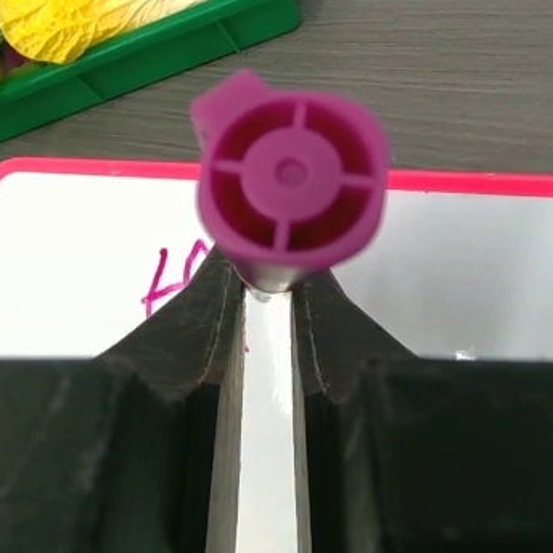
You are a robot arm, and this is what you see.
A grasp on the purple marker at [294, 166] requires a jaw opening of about 17 mm.
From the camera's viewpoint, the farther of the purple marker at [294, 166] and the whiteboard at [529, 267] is the whiteboard.
